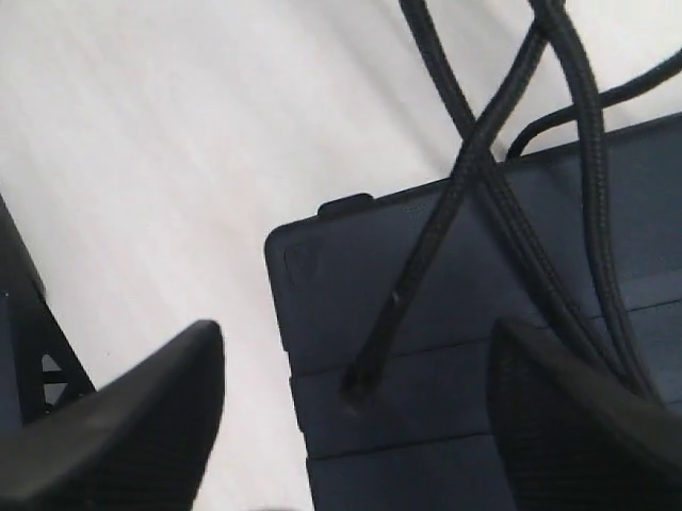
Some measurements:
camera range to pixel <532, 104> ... 29.1 centimeters
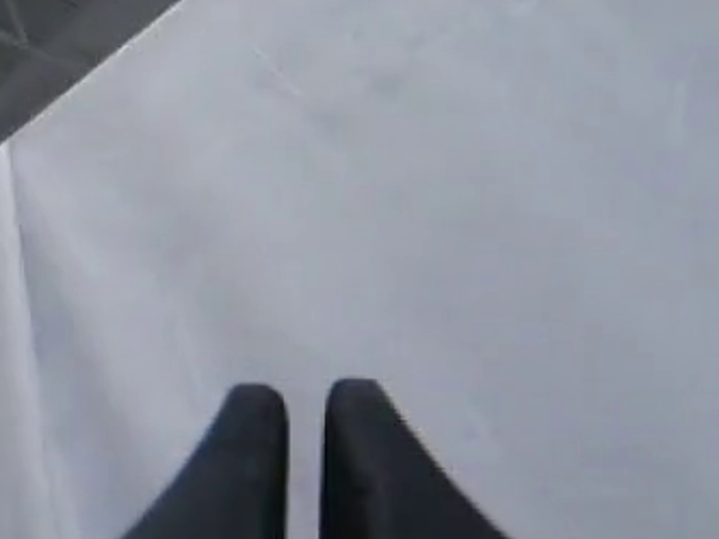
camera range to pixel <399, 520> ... 8.6 centimeters
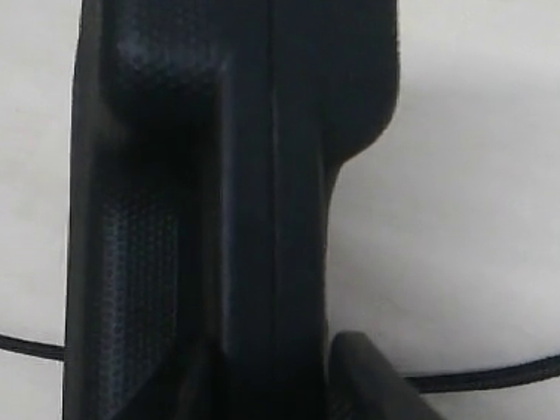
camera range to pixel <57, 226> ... 36.7 centimeters
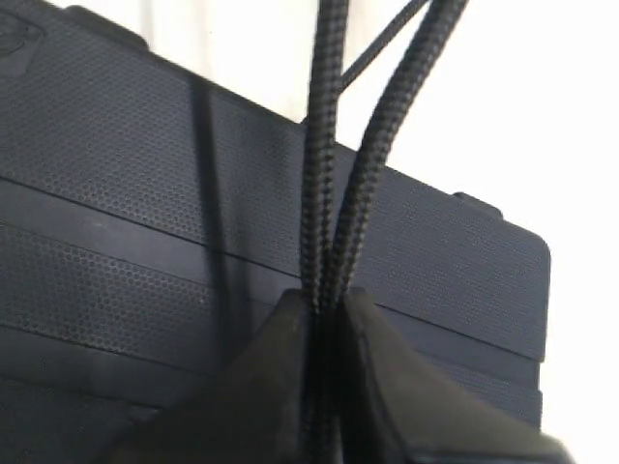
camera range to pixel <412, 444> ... 5.4 centimeters
